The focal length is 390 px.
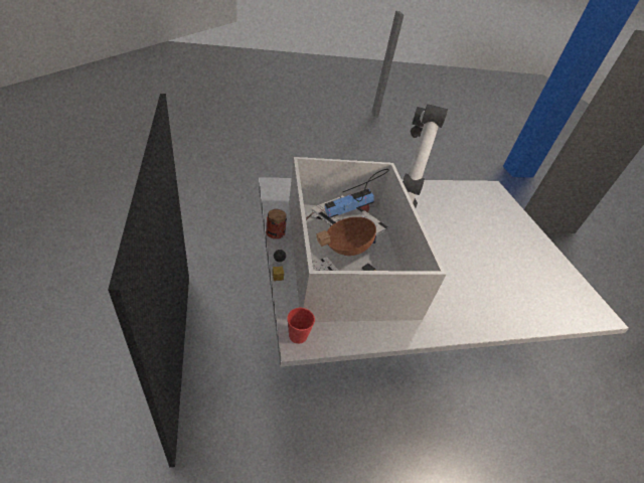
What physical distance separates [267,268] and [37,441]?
1.231 m

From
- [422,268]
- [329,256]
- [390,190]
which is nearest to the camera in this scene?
[422,268]

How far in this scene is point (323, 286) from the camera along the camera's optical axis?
3.581 feet

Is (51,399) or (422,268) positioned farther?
(51,399)

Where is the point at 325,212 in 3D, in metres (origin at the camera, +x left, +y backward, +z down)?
(-0.013, -1.439, -0.106)

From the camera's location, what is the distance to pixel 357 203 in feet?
4.641

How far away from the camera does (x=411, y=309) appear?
4.003ft

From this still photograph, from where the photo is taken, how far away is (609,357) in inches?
82.97

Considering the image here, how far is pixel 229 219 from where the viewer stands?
2.497 m

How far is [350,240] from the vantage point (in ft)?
4.363

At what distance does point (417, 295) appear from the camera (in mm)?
1174

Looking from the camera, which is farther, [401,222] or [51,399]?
[51,399]

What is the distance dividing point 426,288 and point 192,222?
170.9cm

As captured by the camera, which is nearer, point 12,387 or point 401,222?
point 401,222

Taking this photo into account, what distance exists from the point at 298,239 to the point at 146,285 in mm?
484

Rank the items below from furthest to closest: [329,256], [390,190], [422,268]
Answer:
[390,190]
[329,256]
[422,268]

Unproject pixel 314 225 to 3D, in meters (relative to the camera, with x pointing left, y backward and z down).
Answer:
(0.030, -1.538, -0.062)

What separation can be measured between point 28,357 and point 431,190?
192.8cm

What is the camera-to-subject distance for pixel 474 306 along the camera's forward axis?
1.346m

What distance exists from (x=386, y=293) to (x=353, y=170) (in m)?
0.590

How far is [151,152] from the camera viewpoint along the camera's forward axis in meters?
1.135

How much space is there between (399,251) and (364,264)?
14.2 centimetres

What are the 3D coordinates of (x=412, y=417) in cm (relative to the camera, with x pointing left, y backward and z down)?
(-39.5, -170.7, 76.9)
